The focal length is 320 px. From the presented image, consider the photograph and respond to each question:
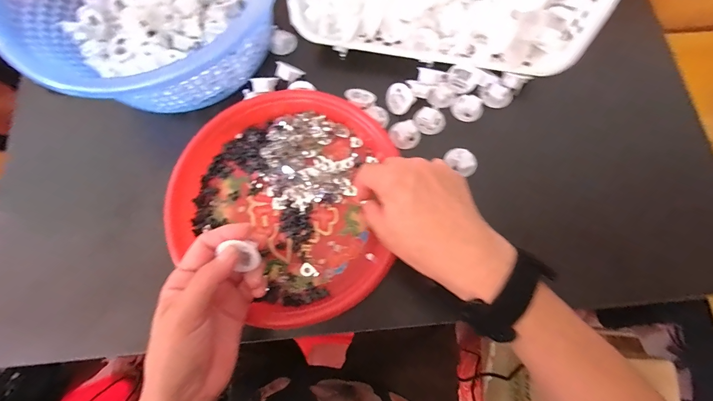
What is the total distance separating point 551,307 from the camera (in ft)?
0.642

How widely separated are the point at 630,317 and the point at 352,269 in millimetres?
863

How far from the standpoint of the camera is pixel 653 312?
29.84 inches

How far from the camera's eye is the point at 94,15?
37.1 cm

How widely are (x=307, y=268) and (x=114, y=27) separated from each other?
359 mm

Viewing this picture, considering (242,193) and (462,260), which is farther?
(242,193)

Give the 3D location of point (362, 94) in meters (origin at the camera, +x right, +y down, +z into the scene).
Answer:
(0.007, -0.123, 0.370)

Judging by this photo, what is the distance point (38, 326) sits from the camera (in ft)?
1.546

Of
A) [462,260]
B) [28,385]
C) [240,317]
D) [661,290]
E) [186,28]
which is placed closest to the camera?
[462,260]

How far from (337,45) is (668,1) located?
3.264 ft

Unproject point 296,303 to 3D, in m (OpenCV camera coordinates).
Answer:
(-0.059, 0.102, 0.316)

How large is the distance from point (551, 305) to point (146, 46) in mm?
447

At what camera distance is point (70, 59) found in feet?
1.137

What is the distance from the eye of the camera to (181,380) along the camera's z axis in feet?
0.712

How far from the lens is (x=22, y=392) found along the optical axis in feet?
1.751

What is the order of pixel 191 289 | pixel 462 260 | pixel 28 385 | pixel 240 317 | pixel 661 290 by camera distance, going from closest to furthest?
pixel 462 260, pixel 191 289, pixel 240 317, pixel 661 290, pixel 28 385

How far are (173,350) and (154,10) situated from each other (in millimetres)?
355

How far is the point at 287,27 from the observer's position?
0.393 meters

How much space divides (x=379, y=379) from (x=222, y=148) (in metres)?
0.379

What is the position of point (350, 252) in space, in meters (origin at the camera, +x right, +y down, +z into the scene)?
(-0.007, 0.054, 0.329)

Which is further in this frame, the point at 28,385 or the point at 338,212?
the point at 28,385

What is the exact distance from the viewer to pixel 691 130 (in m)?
0.353
